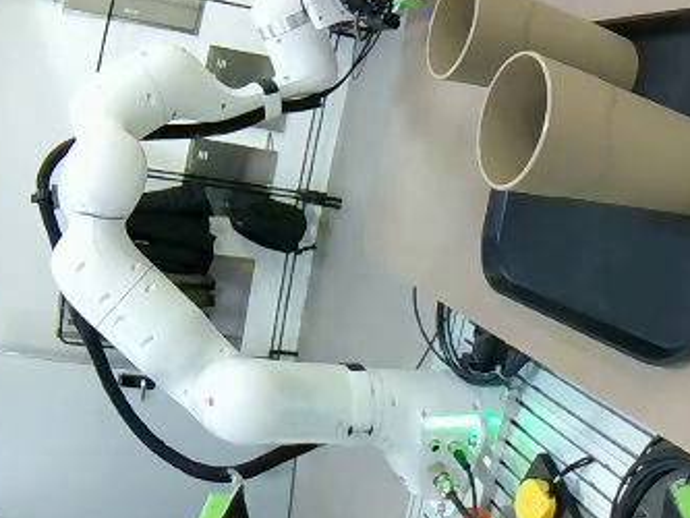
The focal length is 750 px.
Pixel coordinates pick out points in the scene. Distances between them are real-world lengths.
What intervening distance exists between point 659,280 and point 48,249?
416.2cm

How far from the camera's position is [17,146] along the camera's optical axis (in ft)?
13.256

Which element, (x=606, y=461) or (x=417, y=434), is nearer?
(x=606, y=461)

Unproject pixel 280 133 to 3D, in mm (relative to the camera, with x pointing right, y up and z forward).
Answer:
(-384, 735, 4358)

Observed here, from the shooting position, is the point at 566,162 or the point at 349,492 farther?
the point at 349,492

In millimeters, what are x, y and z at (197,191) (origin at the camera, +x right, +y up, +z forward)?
(-808, 369, 4044)

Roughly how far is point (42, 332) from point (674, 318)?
4.288m

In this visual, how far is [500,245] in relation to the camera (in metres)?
0.753

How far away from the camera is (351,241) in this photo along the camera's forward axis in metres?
3.859

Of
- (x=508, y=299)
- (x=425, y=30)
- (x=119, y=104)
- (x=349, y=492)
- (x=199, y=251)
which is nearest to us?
(x=508, y=299)

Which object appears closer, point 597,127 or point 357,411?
point 597,127

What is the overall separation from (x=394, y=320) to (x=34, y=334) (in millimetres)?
2353

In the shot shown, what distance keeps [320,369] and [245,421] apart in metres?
0.130

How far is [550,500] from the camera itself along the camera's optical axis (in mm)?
801

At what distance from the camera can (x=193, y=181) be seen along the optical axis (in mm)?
4157

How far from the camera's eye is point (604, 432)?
0.766 m

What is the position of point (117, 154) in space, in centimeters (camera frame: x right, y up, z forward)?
(-29.4, 13.4, 92.8)

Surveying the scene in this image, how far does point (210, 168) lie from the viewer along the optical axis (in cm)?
428.1

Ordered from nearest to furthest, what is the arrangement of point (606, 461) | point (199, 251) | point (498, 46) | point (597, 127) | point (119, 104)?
point (597, 127) < point (498, 46) < point (606, 461) < point (119, 104) < point (199, 251)

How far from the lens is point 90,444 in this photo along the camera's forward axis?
13.796 ft

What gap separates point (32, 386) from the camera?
159.79 inches

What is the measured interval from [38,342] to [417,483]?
378.9cm

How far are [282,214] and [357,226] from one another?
57.3 cm
